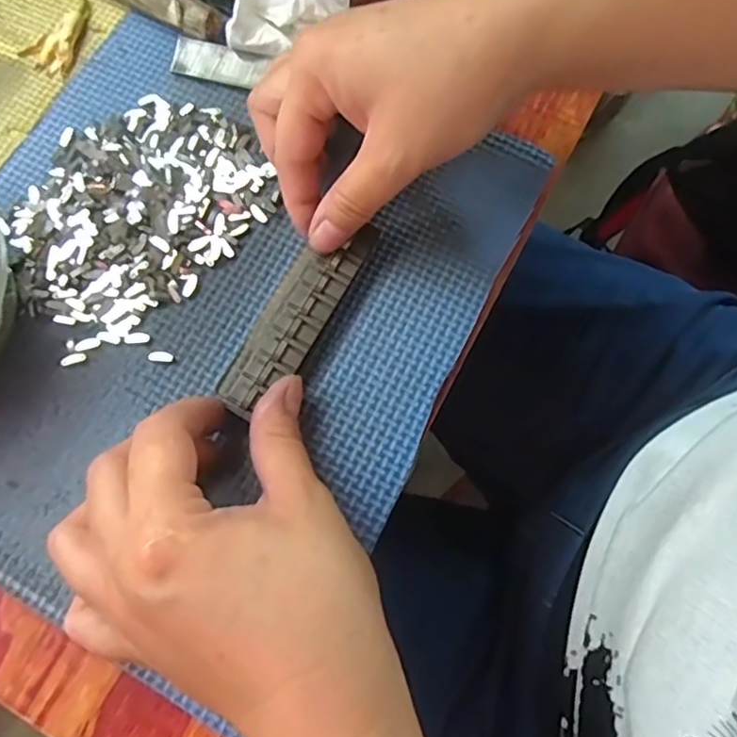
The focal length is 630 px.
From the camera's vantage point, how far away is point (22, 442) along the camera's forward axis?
26.1 cm

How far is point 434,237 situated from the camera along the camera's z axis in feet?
0.922

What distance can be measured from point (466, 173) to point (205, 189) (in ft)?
0.397

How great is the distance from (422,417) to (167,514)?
4.33 inches

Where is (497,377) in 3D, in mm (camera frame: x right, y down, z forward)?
(87, 5, 430)

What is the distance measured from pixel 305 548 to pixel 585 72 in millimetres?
190

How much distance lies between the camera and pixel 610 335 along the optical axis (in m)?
0.388

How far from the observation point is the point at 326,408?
10.32 inches

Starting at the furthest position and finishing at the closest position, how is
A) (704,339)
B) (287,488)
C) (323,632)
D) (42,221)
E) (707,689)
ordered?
1. (704,339)
2. (42,221)
3. (707,689)
4. (287,488)
5. (323,632)

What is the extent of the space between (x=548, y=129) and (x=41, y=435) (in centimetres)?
27.3

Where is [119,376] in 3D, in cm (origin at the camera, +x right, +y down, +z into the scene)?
(-10.5, 0.3, 26.7)

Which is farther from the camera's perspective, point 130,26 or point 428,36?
point 130,26

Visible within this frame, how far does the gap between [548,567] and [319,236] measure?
0.705 ft

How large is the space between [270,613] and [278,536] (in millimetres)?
22

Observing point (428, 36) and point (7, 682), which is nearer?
point (428, 36)

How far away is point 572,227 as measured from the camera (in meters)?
0.835

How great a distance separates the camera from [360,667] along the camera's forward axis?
19.2 cm

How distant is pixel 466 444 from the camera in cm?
48.2

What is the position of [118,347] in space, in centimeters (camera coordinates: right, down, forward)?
(-10.7, -1.0, 26.9)

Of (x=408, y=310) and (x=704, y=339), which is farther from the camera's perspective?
(x=704, y=339)

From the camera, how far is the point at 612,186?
0.777 m

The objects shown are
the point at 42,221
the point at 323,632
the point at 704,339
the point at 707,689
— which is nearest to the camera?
the point at 323,632

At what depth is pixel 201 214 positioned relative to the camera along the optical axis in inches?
10.99
